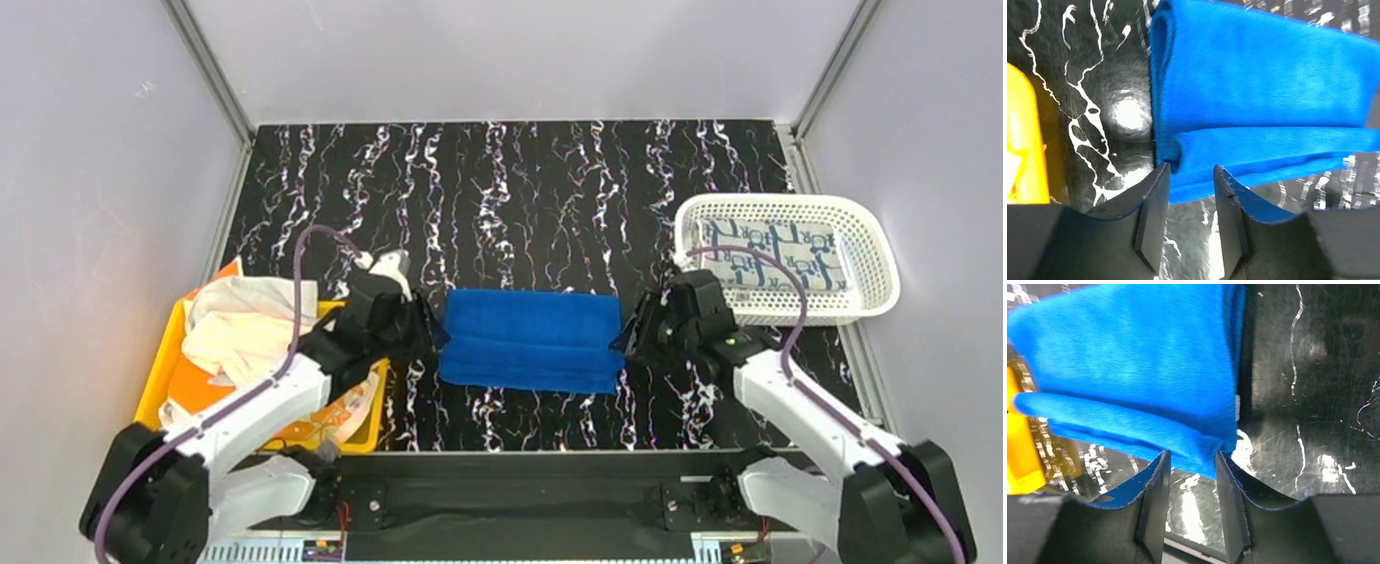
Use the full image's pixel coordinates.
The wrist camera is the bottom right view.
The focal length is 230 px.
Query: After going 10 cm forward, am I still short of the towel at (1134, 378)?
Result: Nope.
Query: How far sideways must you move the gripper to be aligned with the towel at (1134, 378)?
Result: Left 5.3 cm.
